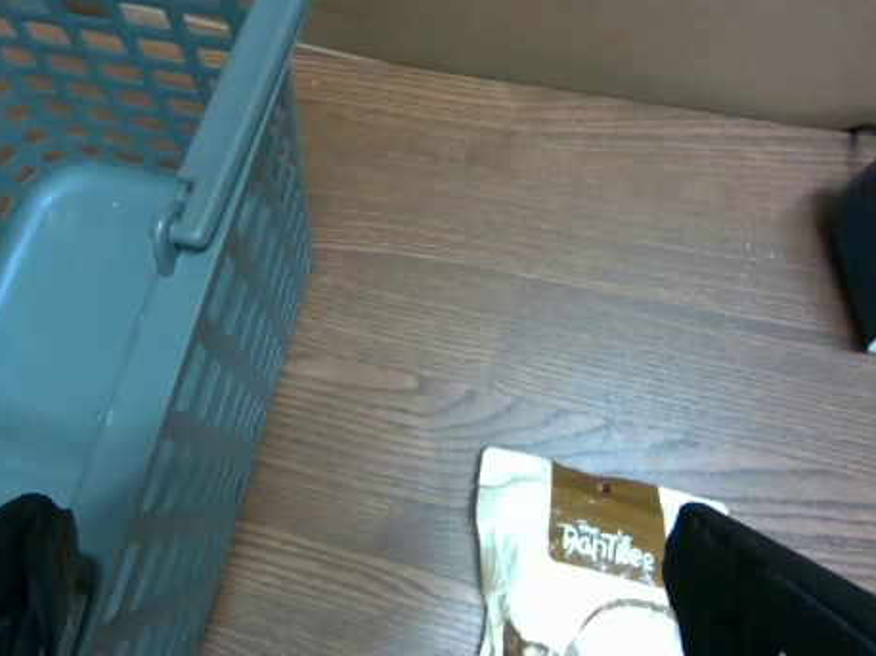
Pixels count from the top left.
Under 0.5 meters from my fingertips to the packet @ (572, 524)? Answer yes or no.
Yes
